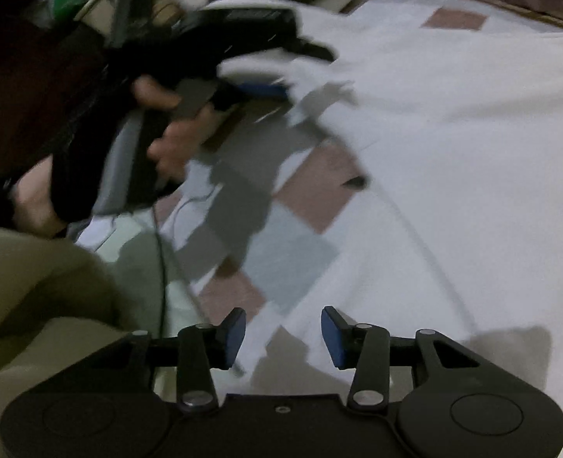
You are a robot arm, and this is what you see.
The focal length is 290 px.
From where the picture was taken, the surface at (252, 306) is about 23.9 centimetres away.
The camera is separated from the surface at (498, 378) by 5.3 centimetres.
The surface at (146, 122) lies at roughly 17.6 centimetres from the camera.
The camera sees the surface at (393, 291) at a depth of 17.7 centimetres.
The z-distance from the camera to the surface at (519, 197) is 13.6 centimetres.
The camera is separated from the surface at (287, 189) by 26.0 centimetres.
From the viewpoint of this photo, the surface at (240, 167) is 31.2 centimetres away.
